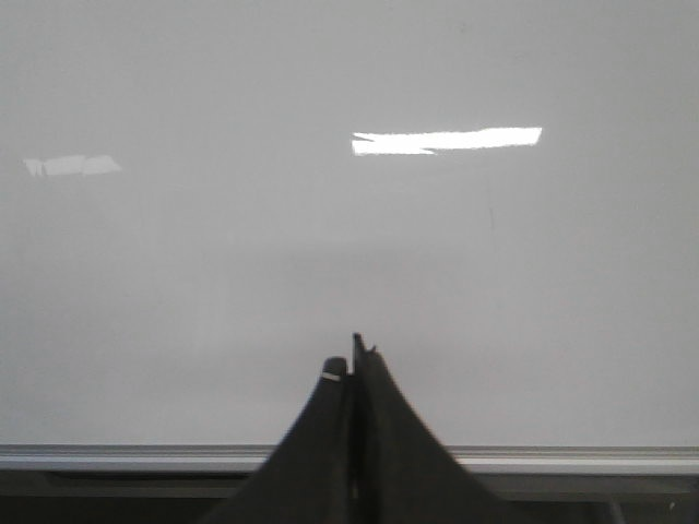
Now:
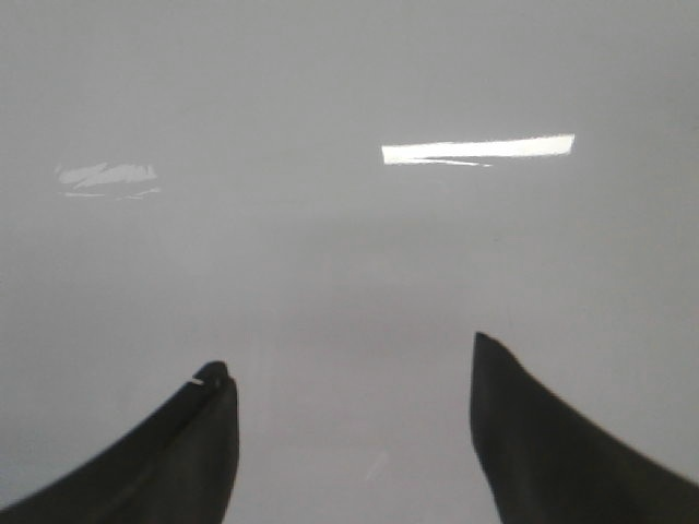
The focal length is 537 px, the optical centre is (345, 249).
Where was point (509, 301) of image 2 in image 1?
[476, 107]
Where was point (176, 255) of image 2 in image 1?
[84, 66]
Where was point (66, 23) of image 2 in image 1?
out of view
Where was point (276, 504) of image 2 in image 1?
[209, 369]
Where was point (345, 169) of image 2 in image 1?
out of view
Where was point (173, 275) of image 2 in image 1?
[80, 90]
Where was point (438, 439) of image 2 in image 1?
[395, 279]
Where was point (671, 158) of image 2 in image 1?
out of view
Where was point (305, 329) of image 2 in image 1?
[239, 151]
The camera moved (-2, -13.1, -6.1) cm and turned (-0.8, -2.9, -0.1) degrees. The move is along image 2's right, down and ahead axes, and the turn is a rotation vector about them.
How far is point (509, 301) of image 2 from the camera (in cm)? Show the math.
Same point in image 1: (476, 107)
Lens distortion: small
Corrected for the turn = (476, 107) rotated by (0.8, 2.9, 0.1) degrees = (506, 97)
Disparity in y = 97 − 301 = -204 px
Pixels from centre = 97 − 249 = -152 px
Depth = (focal length × move down − pixels from centre × move ahead) ÷ disparity = (537 × (-13.1) − (-152) × (-6.1)) ÷ (-204) = (-7034.7 − 927.2) ÷ (-204) = -7961.9 ÷ (-204) = 39.0 cm
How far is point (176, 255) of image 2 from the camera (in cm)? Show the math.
Same point in image 1: (84, 66)
Lens distortion: small
Corrected for the turn = (84, 66) rotated by (0.8, 2.9, 0.1) degrees = (116, 61)
Disparity in y = 61 − 255 = -194 px
Pixels from centre = 61 − 249 = -188 px
Depth = (focal length × move down − pixels from centre × move ahead) ÷ disparity = (537 × (-13.1) − (-188) × (-6.1)) ÷ (-194) = (-7034.7 − 1146.8) ÷ (-194) = -8181.5 ÷ (-194) = 42.2 cm
